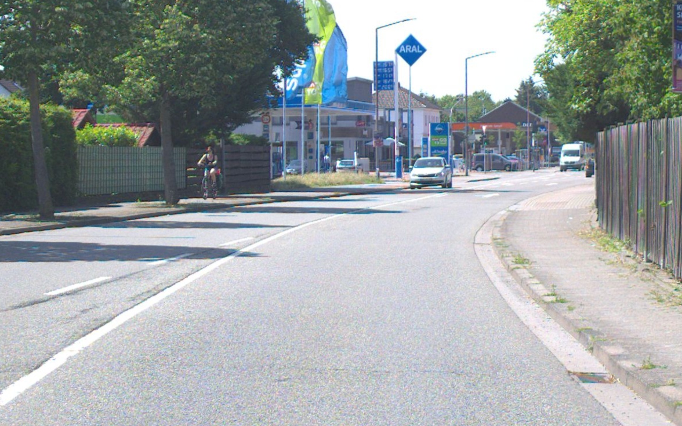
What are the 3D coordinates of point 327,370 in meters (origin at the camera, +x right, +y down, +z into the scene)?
(-0.10, 1.11, 14.12)

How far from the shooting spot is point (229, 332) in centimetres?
1697

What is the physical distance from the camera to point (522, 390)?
515 inches

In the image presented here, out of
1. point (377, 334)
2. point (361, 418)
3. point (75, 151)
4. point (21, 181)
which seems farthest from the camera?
point (75, 151)

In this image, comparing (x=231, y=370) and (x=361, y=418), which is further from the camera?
(x=231, y=370)

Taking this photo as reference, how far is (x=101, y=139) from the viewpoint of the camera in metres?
56.4

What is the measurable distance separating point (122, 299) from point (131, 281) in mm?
3119

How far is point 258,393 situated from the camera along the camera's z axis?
1266 centimetres

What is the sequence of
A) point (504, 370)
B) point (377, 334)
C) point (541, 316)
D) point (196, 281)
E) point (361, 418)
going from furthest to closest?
1. point (196, 281)
2. point (541, 316)
3. point (377, 334)
4. point (504, 370)
5. point (361, 418)

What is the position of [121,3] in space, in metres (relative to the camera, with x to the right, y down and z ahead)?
(-4.62, -4.39, 41.81)

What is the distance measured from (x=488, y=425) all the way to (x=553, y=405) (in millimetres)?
1139

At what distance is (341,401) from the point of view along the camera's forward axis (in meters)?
12.5

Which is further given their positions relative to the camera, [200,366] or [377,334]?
[377,334]

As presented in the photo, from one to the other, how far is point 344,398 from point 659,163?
15.0m

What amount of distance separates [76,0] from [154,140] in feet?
69.7

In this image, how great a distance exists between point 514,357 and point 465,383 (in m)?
1.80

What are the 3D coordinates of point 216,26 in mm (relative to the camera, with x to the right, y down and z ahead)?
(-3307, -4902, 52512)

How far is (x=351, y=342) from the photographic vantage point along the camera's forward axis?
52.8 feet

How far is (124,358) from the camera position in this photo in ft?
48.4

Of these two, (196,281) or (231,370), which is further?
(196,281)

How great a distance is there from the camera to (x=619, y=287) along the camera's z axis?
867 inches

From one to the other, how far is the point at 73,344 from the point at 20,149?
3240 cm

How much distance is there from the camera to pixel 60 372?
45.2 feet
